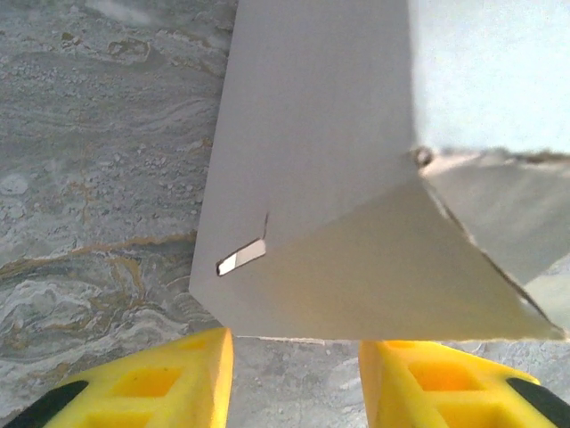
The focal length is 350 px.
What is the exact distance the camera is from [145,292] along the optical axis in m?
0.163

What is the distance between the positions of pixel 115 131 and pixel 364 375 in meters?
0.165

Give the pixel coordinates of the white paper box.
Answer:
(312, 160)

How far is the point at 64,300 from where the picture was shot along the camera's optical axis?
151 mm

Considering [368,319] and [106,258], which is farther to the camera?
[106,258]

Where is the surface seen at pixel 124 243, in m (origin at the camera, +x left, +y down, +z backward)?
(0.079, 0.014, -0.166)

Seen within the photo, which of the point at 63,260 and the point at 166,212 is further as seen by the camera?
the point at 166,212

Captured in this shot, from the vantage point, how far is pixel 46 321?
14.7 cm

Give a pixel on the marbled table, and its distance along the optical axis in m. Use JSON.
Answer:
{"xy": [98, 160], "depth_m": 0.172}

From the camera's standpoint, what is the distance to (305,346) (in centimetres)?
18.4

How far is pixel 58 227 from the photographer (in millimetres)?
158

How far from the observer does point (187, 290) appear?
0.170 meters

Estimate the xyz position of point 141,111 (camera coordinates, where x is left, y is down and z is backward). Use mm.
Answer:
(80, -55, -187)

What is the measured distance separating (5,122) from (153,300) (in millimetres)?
108

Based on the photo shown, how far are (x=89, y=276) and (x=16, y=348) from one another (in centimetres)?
3.7

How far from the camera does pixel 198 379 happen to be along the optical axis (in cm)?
6.5

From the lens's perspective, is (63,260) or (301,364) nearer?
(63,260)

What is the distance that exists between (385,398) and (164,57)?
20.5cm

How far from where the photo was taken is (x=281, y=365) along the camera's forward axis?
177mm
